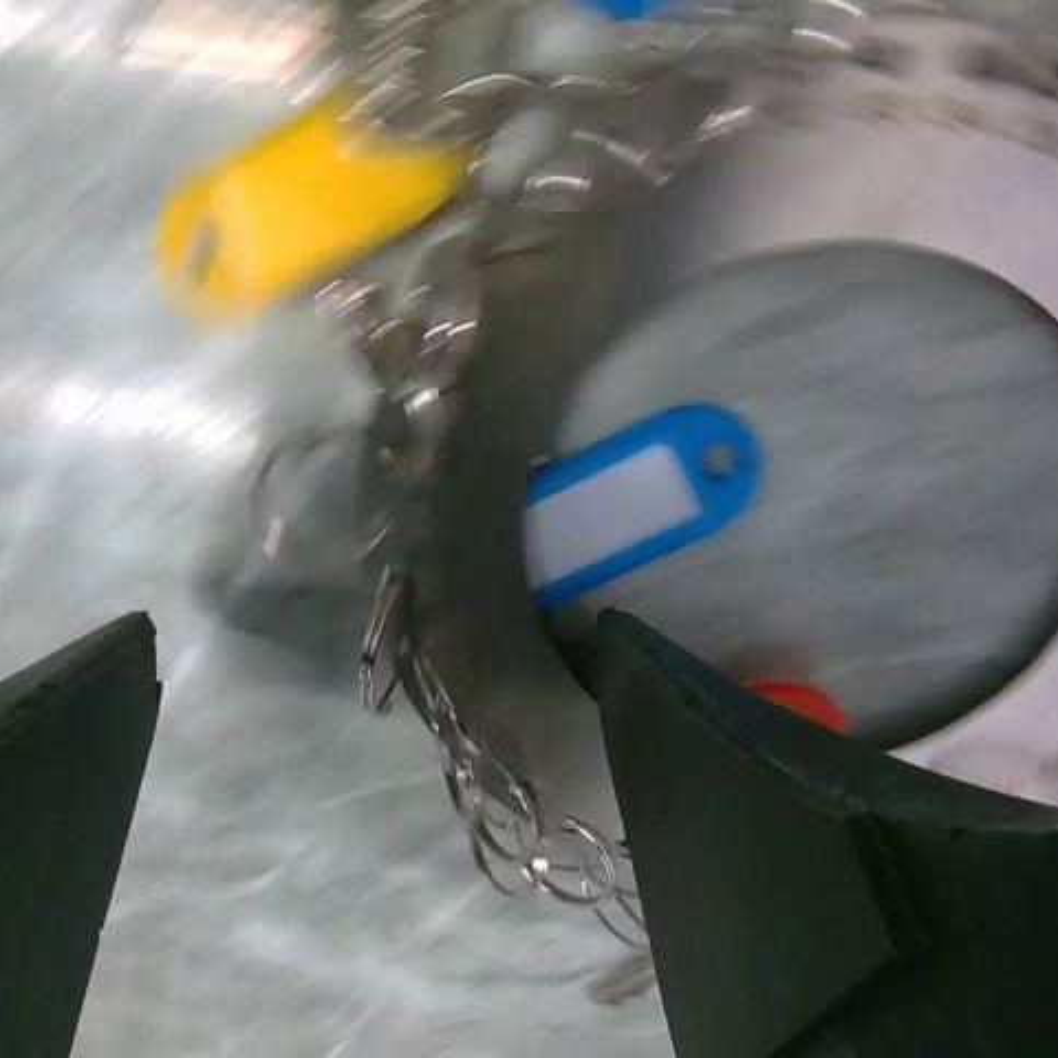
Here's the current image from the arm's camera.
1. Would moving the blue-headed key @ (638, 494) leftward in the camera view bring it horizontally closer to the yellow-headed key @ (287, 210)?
yes
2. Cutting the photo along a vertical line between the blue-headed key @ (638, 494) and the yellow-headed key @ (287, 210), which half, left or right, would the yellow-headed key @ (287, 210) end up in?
left
